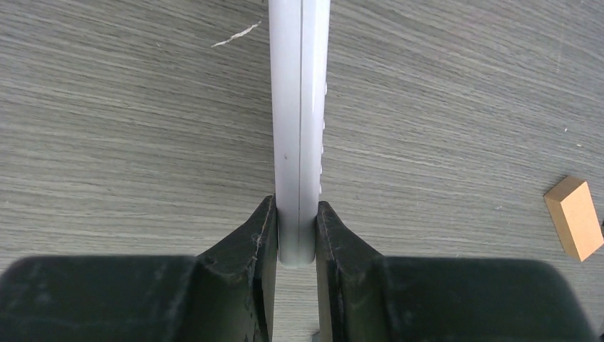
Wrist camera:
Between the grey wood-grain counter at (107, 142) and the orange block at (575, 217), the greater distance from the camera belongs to the orange block.
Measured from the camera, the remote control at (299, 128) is 4.0 inches away.
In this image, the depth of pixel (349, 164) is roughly 7.3 inches.
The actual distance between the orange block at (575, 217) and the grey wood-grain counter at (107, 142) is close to 12.7 inches.
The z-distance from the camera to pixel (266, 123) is 6.5 inches.
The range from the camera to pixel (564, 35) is 7.7 inches.
